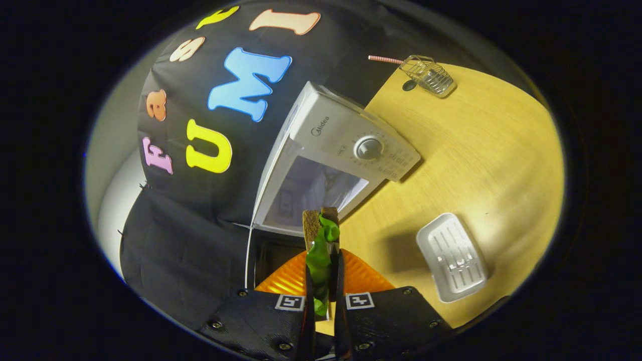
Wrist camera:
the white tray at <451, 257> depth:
18.0 cm
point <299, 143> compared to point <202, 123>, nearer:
point <299, 143>
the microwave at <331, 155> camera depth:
25.2 cm
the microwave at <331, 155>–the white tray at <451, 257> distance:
27.8 cm
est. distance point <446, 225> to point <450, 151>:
16.3 cm
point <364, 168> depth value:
28.0 cm
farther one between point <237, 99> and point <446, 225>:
point <237, 99>
